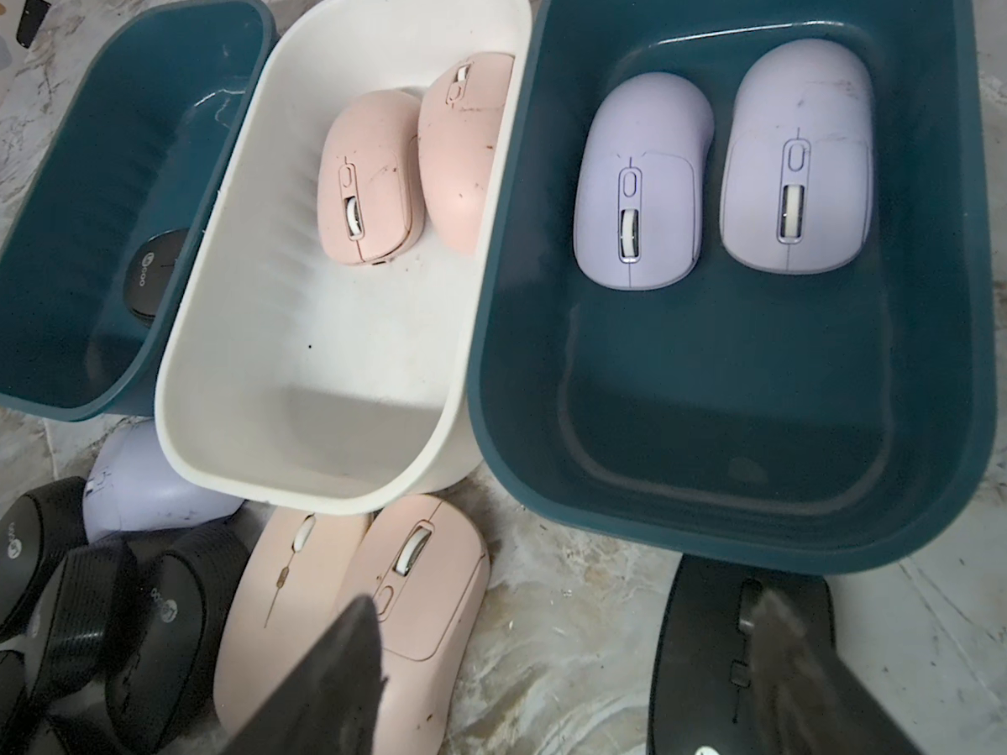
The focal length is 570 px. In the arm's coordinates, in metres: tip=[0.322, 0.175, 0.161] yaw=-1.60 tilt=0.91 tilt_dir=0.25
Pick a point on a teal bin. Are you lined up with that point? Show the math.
Teal bin: pixel (751, 417)
Spot straight below the gripper: (685, 595)
Error right in the image: about 0.029 m
Error up in the image: about 0.061 m
Image right, in the arm's axes = (cos(yaw), sin(yaw)) = (cos(-1.60), sin(-1.60)) = (-0.029, -1.000)
Image up, in the arm's axes = (-sin(yaw), cos(yaw)) = (1.000, -0.029)
Move = error right * image right + error up * image up = 0.029 * (-0.029, -1.000) + 0.061 * (1.000, -0.029) = (0.060, -0.031) m
Goal = tip + move = (0.322, 0.175) + (0.060, -0.031) = (0.382, 0.144) m
Distance to move = sqrt(0.060^2 + (-0.031)^2) = 0.068 m
Lined up (within 0.02 m)? 0.068 >= 0.02, so no
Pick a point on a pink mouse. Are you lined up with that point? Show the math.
Pink mouse: pixel (459, 116)
Spot straight below the gripper: (685, 595)
Error right in the image: about -0.094 m
Error up in the image: about 0.202 m
Image right, in the arm's axes = (cos(yaw), sin(yaw)) = (cos(-1.60), sin(-1.60)) = (-0.029, -1.000)
Image up, in the arm's axes = (-sin(yaw), cos(yaw)) = (1.000, -0.029)
Move = error right * image right + error up * image up = -0.094 * (-0.029, -1.000) + 0.202 * (1.000, -0.029) = (0.205, 0.088) m
Goal = tip + move = (0.322, 0.175) + (0.205, 0.088) = (0.527, 0.263) m
Distance to move = sqrt(0.205^2 + 0.088^2) = 0.223 m
Lined up (within 0.02 m)? 0.223 >= 0.02, so no
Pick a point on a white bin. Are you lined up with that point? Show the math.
White bin: pixel (314, 368)
Spot straight below the gripper: (685, 595)
Error right in the image: about -0.201 m
Error up in the image: about 0.102 m
Image right, in the arm's axes = (cos(yaw), sin(yaw)) = (cos(-1.60), sin(-1.60)) = (-0.029, -1.000)
Image up, in the arm's axes = (-sin(yaw), cos(yaw)) = (1.000, -0.029)
Move = error right * image right + error up * image up = -0.201 * (-0.029, -1.000) + 0.102 * (1.000, -0.029) = (0.108, 0.198) m
Goal = tip + move = (0.322, 0.175) + (0.108, 0.198) = (0.430, 0.373) m
Distance to move = sqrt(0.108^2 + 0.198^2) = 0.226 m
Lined up (within 0.02 m)? 0.226 >= 0.02, so no
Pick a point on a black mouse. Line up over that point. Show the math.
Black mouse: pixel (39, 532)
Spot straight below the gripper: (685, 595)
Error right in the image: about -0.347 m
Error up in the image: about 0.020 m
Image right, in the arm's axes = (cos(yaw), sin(yaw)) = (cos(-1.60), sin(-1.60)) = (-0.029, -1.000)
Image up, in the arm's axes = (-sin(yaw), cos(yaw)) = (1.000, -0.029)
Move = error right * image right + error up * image up = -0.347 * (-0.029, -1.000) + 0.020 * (1.000, -0.029) = (0.030, 0.346) m
Goal = tip + move = (0.322, 0.175) + (0.030, 0.346) = (0.352, 0.521) m
Distance to move = sqrt(0.030^2 + 0.346^2) = 0.347 m
Already lined up (within 0.02 m)? 0.347 >= 0.02, so no
